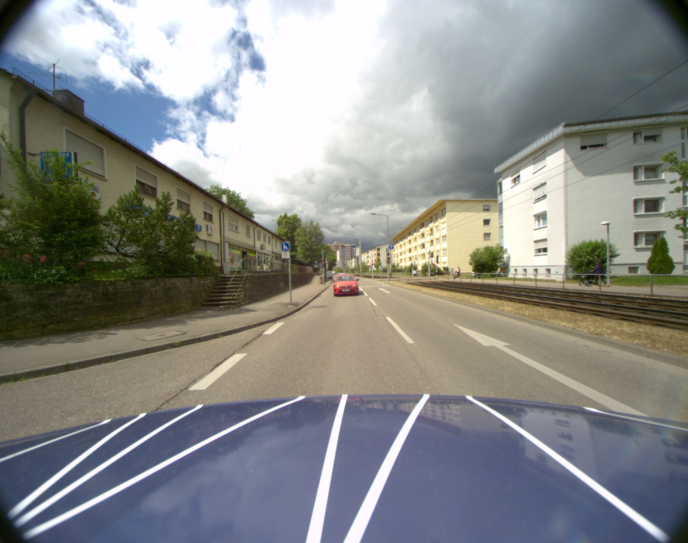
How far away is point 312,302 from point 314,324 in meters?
6.12

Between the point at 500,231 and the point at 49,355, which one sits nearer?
the point at 49,355

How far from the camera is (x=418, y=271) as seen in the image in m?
59.2

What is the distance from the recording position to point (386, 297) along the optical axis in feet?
49.2

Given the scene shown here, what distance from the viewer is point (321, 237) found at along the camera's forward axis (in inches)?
1880

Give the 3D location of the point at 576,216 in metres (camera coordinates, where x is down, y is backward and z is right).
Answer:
(-4.91, -20.59, 19.69)

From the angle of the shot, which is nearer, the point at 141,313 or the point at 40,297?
the point at 40,297

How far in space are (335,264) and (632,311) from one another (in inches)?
2797

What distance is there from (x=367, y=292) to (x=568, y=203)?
1893cm

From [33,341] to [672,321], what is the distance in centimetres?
1648

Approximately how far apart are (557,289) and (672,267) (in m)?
14.3

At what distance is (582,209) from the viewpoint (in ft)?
67.2

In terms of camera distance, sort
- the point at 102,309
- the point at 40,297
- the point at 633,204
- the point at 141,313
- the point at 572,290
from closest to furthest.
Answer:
the point at 40,297 < the point at 102,309 < the point at 141,313 < the point at 572,290 < the point at 633,204

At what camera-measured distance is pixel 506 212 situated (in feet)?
96.4

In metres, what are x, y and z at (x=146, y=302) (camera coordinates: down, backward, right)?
(0.91, -7.88, -6.48)

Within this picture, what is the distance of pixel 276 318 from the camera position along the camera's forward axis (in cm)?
885

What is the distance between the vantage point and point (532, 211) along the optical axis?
79.3 ft

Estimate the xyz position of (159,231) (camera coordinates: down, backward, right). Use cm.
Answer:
(-145, -822, -632)

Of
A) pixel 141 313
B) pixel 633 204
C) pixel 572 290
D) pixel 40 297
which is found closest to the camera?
pixel 40 297

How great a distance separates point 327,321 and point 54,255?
25.2 feet

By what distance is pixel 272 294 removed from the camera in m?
16.9

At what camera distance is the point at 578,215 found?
20547 millimetres

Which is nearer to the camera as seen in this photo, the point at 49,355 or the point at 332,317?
the point at 49,355
